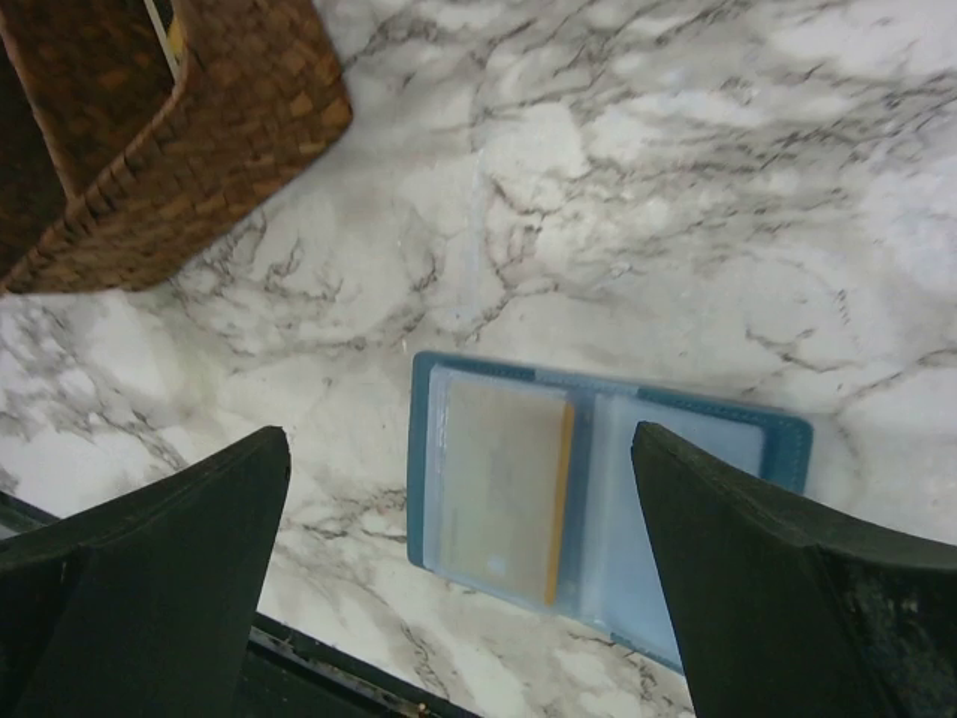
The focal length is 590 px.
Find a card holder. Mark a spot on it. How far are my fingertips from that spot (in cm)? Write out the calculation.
Where the fingertips would meet: pixel (458, 440), depth ~ 14.9 cm
Card holder: pixel (524, 507), depth ~ 23.5 cm
Forward = object depth - fingertip depth = 23.5 - 14.9 = 8.6 cm
Right of the fingertips ~ 2.3 cm
Down from the fingertips ~ 3.9 cm
Total distance = sqrt(forward**2 + right**2 + down**2) = sqrt(8.6**2 + 2.3**2 + 3.9**2) = 9.7 cm
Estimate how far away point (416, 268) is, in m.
0.257
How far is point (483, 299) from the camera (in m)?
0.244
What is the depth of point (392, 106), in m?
0.250
